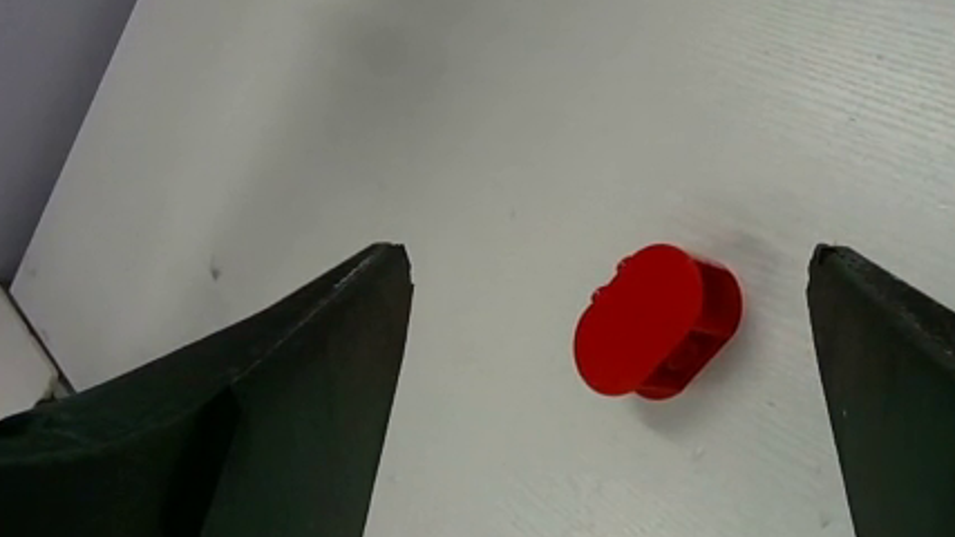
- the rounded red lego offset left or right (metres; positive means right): 0.02
